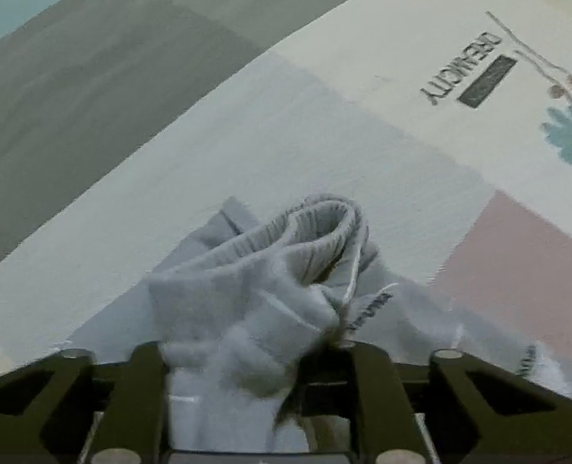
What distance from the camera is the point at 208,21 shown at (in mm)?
337

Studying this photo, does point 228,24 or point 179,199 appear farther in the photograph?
point 228,24

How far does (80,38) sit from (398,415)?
37.5cm

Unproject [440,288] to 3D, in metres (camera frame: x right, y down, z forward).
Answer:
(0.071, 0.026, 0.212)

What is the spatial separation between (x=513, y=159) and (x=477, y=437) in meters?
0.229

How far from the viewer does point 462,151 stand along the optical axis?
10.12 inches

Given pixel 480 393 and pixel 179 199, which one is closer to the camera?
pixel 480 393

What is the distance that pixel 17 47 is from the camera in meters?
0.347

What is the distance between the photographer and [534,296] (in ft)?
0.680

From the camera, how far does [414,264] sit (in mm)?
219

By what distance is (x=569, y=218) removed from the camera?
23.1cm

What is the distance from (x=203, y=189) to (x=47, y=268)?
0.302ft

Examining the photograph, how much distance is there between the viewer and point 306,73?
11.60 inches

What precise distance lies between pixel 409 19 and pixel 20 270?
0.313 meters

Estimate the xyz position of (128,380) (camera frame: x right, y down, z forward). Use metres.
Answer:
(-0.029, 0.028, 0.083)

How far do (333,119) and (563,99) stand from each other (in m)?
0.166

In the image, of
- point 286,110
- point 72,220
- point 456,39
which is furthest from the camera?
point 456,39

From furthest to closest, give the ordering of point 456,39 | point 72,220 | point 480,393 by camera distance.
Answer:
point 456,39 → point 72,220 → point 480,393

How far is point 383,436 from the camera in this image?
0.208ft

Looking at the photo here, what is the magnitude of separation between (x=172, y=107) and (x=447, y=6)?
9.12 inches

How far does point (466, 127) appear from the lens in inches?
10.53

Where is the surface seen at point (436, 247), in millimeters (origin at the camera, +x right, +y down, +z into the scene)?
(72, 8, 224)
